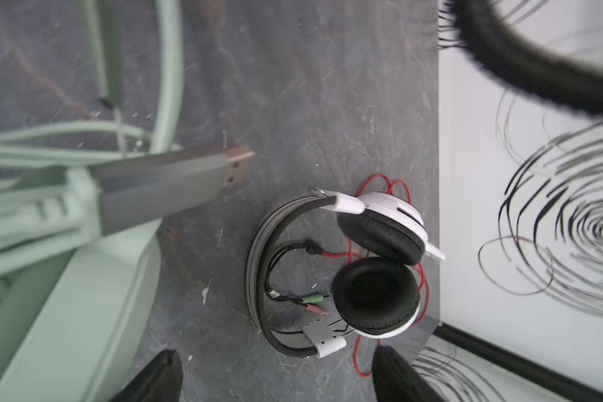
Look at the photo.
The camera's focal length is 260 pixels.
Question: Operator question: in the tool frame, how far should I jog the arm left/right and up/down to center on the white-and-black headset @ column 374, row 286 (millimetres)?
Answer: You'd move 124 mm right and 135 mm down.

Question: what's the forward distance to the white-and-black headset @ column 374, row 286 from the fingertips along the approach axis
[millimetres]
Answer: About 185 mm along the axis.

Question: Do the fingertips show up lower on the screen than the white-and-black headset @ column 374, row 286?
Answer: Yes.

